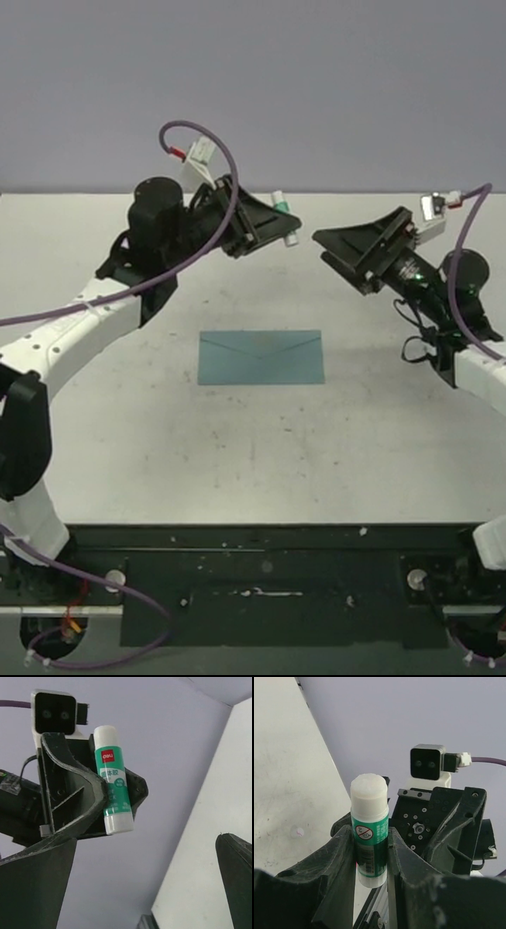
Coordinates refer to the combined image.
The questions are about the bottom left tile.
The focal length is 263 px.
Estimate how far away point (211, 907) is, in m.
0.55
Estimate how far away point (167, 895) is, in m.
0.77
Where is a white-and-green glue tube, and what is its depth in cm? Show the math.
Location: (112, 781)
Opposite edges: (105, 726), (120, 833)
Span in the image = sqrt((120 - 105)**2 + (833 - 726)**2) = 108 px
Real span ~ 7.5 cm
Depth = focal length * real span / span in the image = 263 * 7.5 / 108 = 18.3 cm
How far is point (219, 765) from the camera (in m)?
0.77
